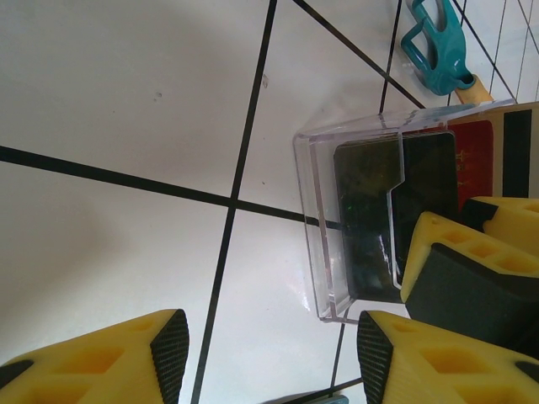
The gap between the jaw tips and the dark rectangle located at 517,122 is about 7.1 in.
